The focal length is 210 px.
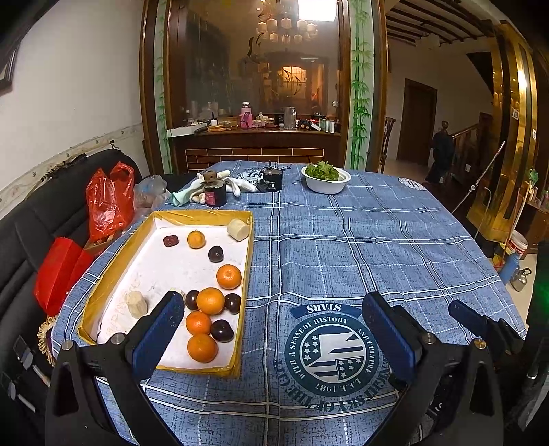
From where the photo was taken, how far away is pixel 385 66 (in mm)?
892

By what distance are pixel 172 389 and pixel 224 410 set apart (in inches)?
2.54

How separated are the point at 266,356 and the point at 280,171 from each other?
512mm

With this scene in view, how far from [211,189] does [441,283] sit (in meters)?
0.56

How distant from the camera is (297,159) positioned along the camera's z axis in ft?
4.33

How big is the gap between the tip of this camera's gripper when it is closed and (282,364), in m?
0.14

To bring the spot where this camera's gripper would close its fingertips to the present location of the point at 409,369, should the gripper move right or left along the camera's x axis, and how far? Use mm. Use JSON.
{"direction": "right", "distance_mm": 51}

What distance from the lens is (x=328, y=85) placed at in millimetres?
1181

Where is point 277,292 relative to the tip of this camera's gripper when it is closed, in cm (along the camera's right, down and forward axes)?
(0.6, 5.5, 17.2)

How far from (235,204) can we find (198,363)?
1.312 feet

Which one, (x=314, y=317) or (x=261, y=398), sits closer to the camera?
(x=261, y=398)

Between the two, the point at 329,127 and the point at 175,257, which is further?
the point at 329,127

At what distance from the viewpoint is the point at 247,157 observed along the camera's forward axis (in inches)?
52.43

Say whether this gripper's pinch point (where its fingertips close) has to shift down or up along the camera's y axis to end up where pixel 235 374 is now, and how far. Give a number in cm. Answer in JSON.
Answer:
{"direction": "down", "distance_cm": 11.6}

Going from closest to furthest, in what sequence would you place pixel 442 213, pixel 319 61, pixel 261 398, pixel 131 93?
1. pixel 261 398
2. pixel 442 213
3. pixel 319 61
4. pixel 131 93

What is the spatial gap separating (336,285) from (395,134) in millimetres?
4911

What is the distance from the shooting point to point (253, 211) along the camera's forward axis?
51.1 centimetres

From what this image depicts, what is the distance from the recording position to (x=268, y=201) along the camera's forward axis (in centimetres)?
54.6

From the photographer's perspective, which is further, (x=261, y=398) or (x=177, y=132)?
(x=177, y=132)

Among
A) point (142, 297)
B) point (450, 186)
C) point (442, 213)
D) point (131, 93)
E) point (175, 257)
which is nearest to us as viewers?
point (142, 297)

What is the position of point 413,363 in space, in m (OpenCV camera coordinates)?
(0.051, 0.048, 0.053)

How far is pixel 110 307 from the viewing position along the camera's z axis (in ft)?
0.81

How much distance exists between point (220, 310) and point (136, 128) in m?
1.93

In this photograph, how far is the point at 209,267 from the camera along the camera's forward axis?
1.130 ft

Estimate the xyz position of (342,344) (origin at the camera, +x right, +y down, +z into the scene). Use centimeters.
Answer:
(8.7, 14.3, 22.9)

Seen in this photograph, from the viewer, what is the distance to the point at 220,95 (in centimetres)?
134.2

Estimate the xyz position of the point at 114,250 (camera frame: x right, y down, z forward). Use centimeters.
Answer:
(-32.9, 4.0, 34.4)
